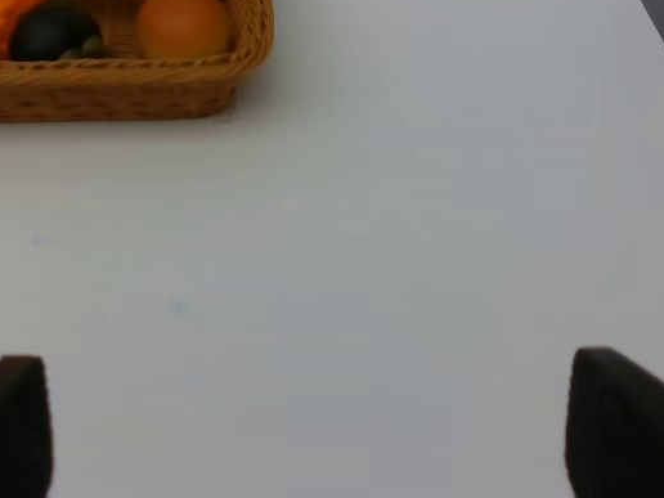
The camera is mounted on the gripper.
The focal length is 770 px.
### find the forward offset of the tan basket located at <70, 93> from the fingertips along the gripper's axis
388 mm or so.

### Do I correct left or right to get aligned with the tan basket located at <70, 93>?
Left, no doubt.

